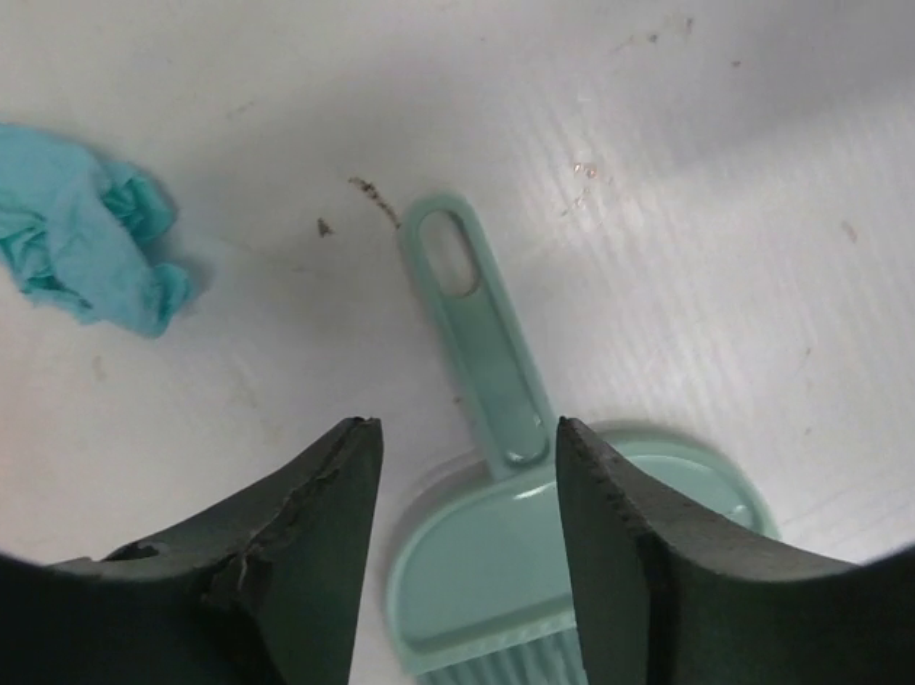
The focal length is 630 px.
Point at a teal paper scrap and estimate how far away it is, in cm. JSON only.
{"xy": [66, 225], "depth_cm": 14.9}
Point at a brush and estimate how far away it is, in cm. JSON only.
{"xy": [487, 566], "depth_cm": 19.2}
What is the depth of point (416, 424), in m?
0.18
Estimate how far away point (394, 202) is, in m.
0.17
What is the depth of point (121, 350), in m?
0.18
